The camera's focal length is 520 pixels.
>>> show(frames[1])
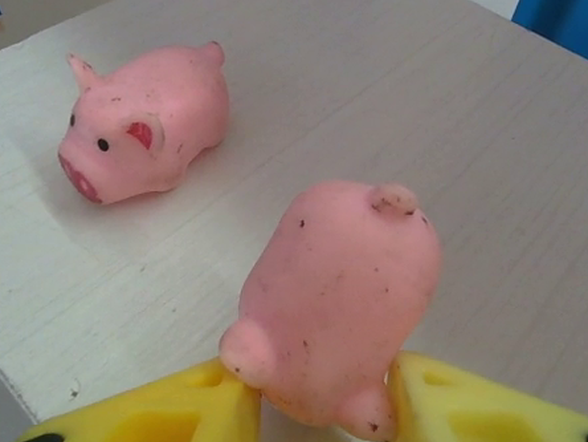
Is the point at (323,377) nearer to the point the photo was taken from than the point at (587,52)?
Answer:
Yes
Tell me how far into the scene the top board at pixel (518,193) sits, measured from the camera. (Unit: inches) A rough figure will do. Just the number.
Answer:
6
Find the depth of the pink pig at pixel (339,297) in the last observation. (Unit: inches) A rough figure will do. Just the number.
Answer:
3
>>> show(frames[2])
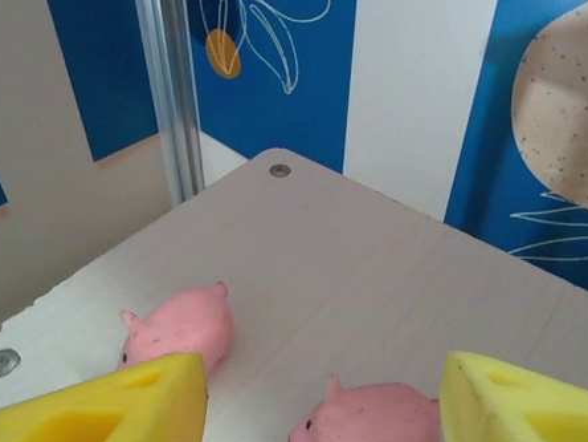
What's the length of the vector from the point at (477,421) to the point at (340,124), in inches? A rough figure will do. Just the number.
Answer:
18
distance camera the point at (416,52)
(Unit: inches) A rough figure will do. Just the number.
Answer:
16
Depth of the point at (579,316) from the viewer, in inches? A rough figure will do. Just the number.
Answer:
9
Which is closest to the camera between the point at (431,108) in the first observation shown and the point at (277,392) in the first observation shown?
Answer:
point at (277,392) in the first observation shown
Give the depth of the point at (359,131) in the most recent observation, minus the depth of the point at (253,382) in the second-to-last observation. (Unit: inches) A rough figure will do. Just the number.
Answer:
17
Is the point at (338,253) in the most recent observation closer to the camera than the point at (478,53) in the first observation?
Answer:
No
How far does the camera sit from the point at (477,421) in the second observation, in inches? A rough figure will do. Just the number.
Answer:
3
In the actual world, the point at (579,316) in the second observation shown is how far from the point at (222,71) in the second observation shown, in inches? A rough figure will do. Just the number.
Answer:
20
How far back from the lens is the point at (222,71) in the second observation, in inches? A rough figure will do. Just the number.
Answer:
24
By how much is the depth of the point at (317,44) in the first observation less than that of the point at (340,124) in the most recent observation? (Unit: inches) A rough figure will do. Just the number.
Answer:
14
